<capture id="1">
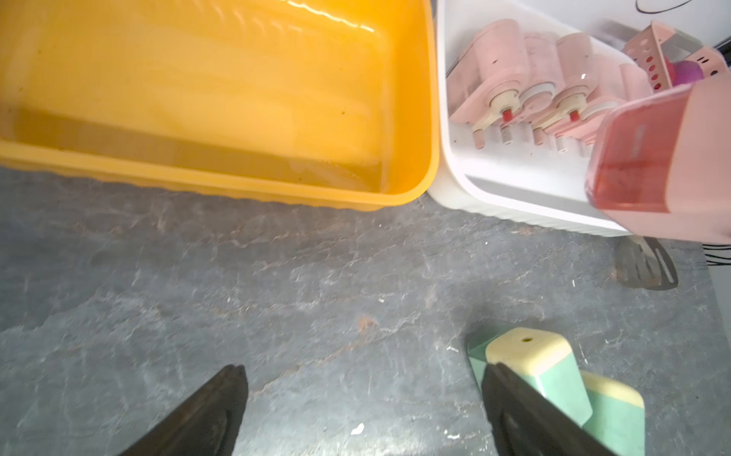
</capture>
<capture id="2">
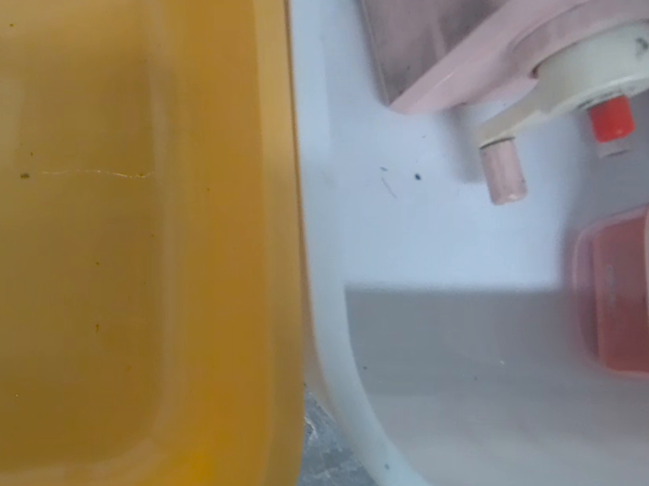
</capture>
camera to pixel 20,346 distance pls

approximately 15.4 centimeters

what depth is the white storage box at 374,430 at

approximately 12.0 centimeters

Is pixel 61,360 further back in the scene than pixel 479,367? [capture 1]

no

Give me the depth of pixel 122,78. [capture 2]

approximately 17.9 centimeters

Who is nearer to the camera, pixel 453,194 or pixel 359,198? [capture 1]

pixel 359,198

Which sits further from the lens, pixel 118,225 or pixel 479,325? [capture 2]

pixel 479,325

